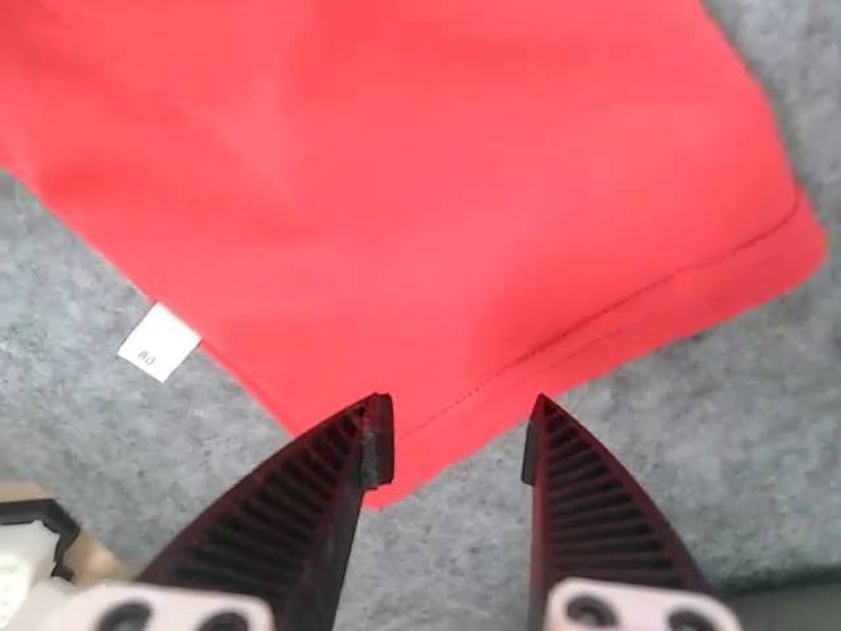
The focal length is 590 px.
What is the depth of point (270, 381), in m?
0.185
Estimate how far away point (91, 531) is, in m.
0.209
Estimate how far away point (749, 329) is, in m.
0.174
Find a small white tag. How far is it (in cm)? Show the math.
Pixel: (159, 345)
Opposite edges: (135, 326), (180, 363)
Size in pixels = sqrt((180 - 135)**2 + (363 - 326)**2) = 58 px
True size ~ 1.7 cm
Depth = focal length * true size / size in pixels = 590 * 1.7 / 58 = 17.3 cm
